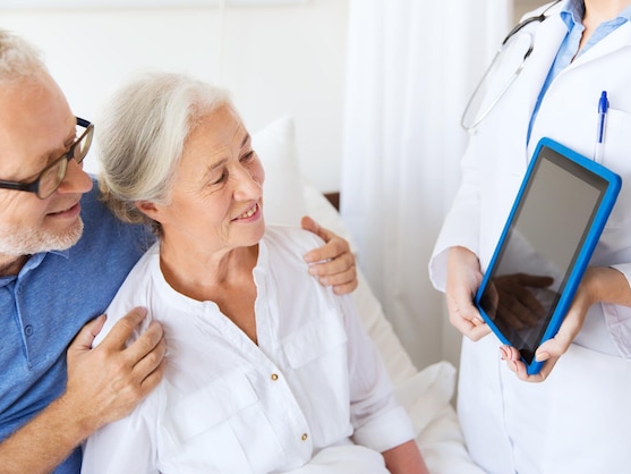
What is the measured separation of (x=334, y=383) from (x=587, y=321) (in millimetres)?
471

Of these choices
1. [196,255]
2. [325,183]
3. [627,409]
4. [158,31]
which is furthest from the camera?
[325,183]

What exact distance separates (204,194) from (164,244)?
0.17m

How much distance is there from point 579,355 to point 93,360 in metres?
0.78

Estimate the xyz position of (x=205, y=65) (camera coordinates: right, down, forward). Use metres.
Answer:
(-0.29, -0.45, 1.87)

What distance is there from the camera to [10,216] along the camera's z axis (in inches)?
42.0

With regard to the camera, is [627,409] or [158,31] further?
[158,31]

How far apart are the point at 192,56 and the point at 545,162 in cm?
108

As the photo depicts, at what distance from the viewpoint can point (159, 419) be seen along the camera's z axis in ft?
3.88

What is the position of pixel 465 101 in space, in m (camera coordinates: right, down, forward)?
(0.38, -0.34, 1.80)

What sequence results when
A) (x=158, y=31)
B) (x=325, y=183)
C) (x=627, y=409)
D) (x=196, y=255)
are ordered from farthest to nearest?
(x=325, y=183) > (x=158, y=31) > (x=196, y=255) > (x=627, y=409)

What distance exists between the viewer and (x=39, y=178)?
105 centimetres

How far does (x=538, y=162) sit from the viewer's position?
43.6 inches

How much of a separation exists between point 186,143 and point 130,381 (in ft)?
1.29

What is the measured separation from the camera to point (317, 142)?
207cm

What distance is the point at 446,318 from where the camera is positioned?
6.63 ft

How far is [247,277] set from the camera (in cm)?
134

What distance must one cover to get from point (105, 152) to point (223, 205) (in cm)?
22

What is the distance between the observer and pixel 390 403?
141 centimetres

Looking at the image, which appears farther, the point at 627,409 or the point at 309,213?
the point at 309,213

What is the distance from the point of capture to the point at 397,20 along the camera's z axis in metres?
1.81

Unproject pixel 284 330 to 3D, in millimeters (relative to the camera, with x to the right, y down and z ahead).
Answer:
(-56, 171, 1302)

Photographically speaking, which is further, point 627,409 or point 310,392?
point 310,392
